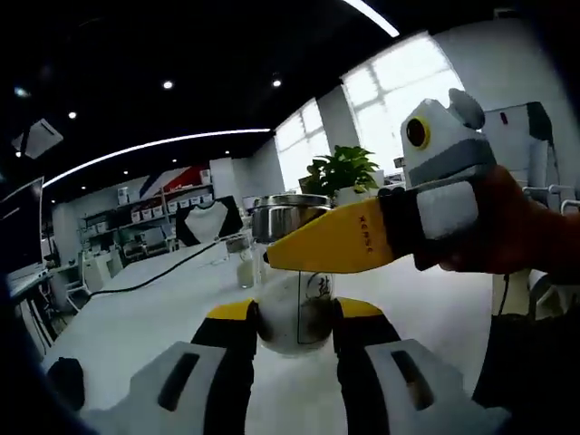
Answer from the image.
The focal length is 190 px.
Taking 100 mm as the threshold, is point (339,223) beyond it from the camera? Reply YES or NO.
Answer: NO
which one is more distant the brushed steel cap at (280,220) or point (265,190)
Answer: point (265,190)
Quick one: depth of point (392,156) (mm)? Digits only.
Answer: 2206
